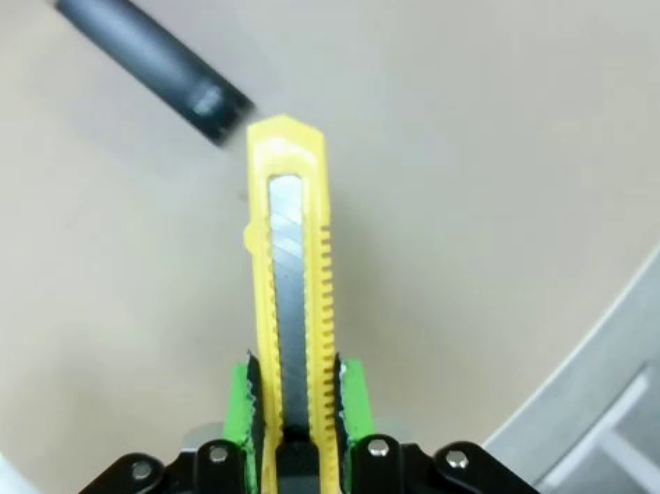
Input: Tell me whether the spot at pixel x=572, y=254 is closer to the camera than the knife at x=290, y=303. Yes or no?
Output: No.
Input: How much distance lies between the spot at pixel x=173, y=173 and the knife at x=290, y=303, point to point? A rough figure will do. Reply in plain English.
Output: They're about 18 centimetres apart.
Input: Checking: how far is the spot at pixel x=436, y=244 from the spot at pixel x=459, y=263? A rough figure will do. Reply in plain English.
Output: Estimated: 2 centimetres.
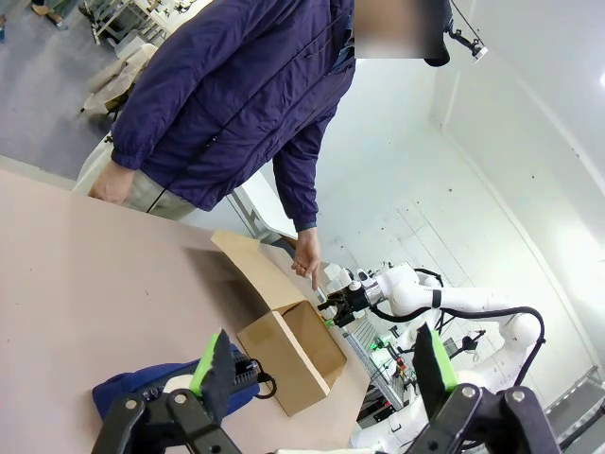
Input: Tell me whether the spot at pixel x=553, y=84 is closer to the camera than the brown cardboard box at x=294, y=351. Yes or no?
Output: No.
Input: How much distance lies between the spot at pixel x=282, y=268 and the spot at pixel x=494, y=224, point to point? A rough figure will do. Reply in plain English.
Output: They're about 296 centimetres apart.
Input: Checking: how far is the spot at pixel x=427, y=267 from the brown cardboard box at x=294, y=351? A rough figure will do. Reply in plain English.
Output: Estimated: 309 centimetres.
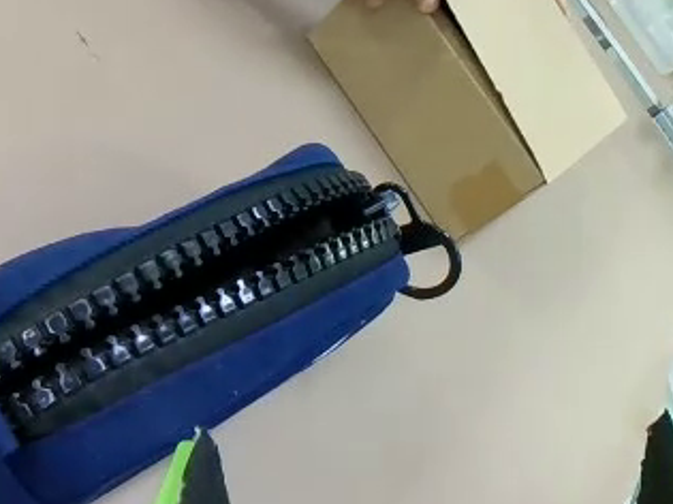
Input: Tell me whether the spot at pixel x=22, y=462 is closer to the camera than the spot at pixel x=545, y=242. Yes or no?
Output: Yes.
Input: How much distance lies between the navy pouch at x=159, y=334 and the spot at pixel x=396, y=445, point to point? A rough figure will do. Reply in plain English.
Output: They're about 20 centimetres apart.
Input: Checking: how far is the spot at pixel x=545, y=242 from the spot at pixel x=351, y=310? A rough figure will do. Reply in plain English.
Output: Estimated: 36 centimetres.
